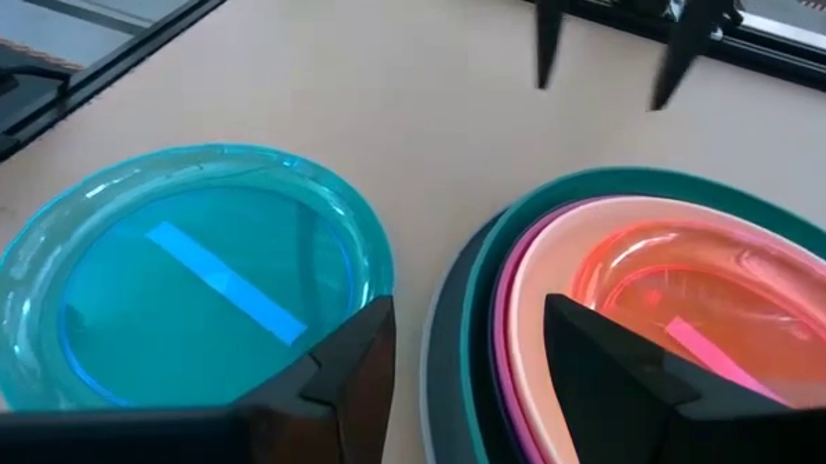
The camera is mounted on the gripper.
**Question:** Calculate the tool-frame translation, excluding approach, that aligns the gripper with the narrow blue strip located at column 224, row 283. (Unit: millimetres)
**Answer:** You'd move 102 millimetres to the left and 29 millimetres down.

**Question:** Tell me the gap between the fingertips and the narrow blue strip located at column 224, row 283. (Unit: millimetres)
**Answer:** Around 137 millimetres, I'd say.

